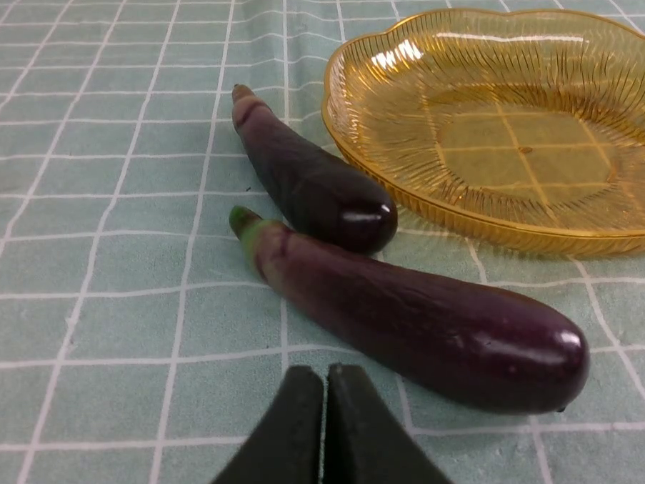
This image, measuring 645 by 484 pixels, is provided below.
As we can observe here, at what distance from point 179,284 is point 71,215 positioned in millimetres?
82

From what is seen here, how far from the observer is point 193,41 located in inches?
20.00

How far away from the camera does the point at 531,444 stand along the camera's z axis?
0.791ft

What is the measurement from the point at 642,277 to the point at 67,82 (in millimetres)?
382

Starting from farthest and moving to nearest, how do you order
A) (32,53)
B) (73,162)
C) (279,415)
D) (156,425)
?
(32,53), (73,162), (156,425), (279,415)

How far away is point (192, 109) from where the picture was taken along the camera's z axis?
428 mm

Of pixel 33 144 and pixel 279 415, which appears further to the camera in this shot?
pixel 33 144

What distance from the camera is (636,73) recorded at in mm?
427

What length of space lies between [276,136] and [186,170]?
0.062m

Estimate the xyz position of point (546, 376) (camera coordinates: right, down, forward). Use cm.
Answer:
(7.8, 4.7, 22.6)

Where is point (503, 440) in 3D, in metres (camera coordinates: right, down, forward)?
(0.068, 0.074, 0.242)

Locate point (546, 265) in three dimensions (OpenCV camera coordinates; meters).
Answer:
(0.107, 0.011, 0.311)

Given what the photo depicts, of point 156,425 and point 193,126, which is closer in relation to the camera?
point 156,425

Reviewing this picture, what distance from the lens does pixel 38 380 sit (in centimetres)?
26.1

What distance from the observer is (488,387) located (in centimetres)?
22.9

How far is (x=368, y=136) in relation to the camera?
390 millimetres

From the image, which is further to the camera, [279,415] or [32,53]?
[32,53]

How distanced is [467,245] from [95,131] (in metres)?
0.241

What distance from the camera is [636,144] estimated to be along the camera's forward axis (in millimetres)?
395

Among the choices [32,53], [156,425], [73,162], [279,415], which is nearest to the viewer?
[279,415]

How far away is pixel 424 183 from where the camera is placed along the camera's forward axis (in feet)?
1.184

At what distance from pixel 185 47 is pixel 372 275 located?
319mm

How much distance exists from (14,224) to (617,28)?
0.388 m
